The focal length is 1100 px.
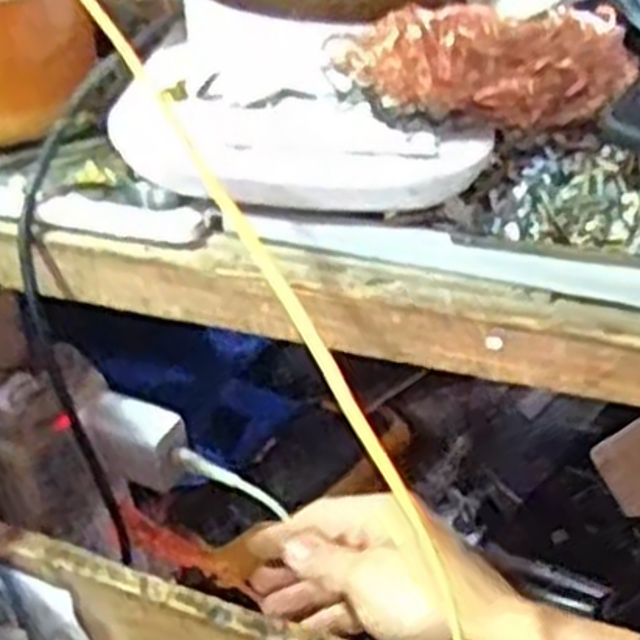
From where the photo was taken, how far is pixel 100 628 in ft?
1.546

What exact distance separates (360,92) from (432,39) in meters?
0.039

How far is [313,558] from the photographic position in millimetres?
528

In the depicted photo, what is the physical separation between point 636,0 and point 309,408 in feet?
1.402

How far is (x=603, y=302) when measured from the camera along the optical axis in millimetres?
442

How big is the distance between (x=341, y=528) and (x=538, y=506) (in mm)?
303

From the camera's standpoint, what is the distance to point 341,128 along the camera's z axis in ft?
1.575

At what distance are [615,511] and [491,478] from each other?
9.4 cm

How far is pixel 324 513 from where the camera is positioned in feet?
1.756

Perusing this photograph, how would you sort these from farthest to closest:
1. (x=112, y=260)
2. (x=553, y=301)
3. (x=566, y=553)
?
(x=566, y=553) > (x=112, y=260) > (x=553, y=301)

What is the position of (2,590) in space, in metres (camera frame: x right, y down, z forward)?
(-0.135, 0.115, 0.468)

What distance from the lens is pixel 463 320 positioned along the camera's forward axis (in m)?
0.448

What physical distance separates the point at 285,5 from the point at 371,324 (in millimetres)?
152

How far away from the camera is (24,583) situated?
0.472m

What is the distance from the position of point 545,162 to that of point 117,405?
9.97 inches

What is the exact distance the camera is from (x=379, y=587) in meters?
0.478

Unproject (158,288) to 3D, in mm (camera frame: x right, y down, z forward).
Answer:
(-71, -13, 492)

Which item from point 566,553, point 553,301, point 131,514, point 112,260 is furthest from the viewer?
point 566,553

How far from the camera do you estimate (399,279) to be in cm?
46.5

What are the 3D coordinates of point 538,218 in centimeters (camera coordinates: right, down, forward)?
(9.3, -4.3, 47.2)

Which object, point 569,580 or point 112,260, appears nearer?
point 112,260

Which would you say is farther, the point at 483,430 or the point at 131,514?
the point at 483,430
